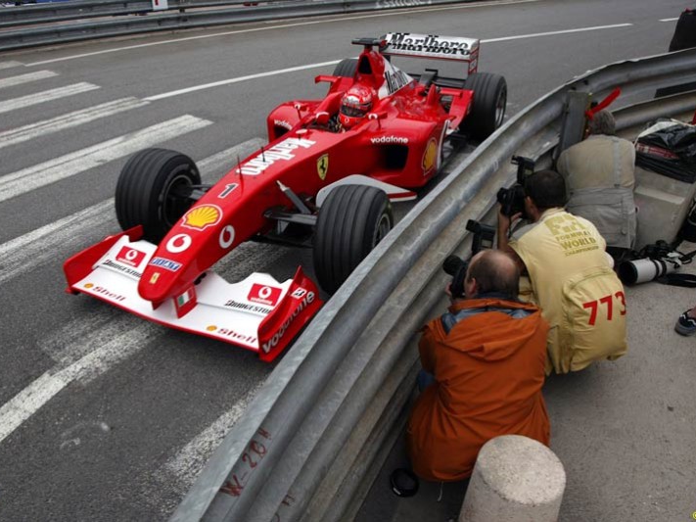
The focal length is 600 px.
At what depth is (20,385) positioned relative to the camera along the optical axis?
3358mm

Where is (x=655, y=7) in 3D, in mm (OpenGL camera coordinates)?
(9330, 7700, -18322)

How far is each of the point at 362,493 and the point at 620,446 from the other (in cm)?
132

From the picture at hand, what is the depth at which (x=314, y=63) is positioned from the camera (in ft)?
34.9

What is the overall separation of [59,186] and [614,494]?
5.37 metres

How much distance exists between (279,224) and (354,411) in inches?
87.9

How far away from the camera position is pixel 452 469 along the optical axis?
2640mm

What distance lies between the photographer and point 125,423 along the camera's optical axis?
10.3 ft

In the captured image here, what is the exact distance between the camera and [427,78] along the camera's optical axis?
6.84m

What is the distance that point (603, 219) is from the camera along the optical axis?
426cm

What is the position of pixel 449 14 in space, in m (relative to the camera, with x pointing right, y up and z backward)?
(2.29, 5.55, -13.47)

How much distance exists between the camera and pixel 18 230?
495 centimetres

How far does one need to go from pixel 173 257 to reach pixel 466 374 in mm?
1973

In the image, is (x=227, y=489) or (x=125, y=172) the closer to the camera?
(x=227, y=489)

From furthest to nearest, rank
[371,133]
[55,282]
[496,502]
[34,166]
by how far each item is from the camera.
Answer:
[34,166] > [371,133] > [55,282] > [496,502]

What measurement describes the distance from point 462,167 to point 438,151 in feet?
6.95

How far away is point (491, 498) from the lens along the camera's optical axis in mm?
2274

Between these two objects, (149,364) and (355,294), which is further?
(149,364)

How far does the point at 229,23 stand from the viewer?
1376 cm

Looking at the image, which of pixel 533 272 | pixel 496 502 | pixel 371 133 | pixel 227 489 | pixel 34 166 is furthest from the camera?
pixel 34 166

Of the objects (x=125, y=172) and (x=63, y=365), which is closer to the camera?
(x=63, y=365)

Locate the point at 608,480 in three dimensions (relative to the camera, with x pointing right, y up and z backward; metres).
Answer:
(1.21, -1.02, -2.80)

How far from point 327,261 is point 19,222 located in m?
2.98
